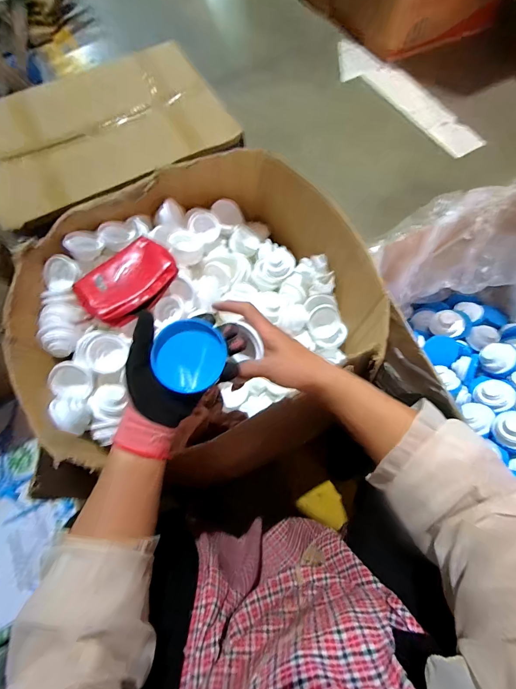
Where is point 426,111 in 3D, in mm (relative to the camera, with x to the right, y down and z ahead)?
(685, -946, 1297)

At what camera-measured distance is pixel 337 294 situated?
72.7cm

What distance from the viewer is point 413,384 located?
57.6 centimetres

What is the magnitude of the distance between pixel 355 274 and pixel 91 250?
0.550m

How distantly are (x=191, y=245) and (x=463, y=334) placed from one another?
0.709 meters

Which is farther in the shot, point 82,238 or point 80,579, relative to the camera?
point 82,238

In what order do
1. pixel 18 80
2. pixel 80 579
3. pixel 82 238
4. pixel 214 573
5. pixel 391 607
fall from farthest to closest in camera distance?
pixel 18 80, pixel 82 238, pixel 214 573, pixel 391 607, pixel 80 579

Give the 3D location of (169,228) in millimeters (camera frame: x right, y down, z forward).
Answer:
(-199, -262, 732)

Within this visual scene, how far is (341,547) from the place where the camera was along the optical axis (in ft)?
1.526

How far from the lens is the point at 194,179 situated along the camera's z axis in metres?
0.734

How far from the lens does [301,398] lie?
1.632 feet

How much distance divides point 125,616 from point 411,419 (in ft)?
1.105

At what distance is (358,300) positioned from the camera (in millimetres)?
653

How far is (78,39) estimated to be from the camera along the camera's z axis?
171.3 cm

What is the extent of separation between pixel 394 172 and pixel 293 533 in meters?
1.444

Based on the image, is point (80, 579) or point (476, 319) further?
point (476, 319)

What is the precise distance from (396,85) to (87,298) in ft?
4.997

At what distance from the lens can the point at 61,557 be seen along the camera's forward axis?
32.1 cm

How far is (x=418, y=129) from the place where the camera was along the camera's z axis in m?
1.282

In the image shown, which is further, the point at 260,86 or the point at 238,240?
the point at 260,86

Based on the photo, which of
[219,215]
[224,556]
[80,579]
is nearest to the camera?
[80,579]

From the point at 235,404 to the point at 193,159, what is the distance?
0.537 meters

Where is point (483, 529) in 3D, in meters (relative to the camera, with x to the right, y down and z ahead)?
(0.191, 0.156, 0.275)
